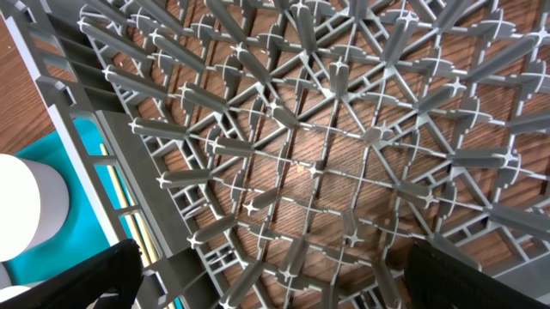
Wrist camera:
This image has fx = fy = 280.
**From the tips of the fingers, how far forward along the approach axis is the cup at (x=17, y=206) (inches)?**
6.9

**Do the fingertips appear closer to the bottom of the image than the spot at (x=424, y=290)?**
no

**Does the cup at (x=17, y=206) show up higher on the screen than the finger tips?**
yes

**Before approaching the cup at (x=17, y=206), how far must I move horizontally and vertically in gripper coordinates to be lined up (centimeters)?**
left 27.9, down 10.6

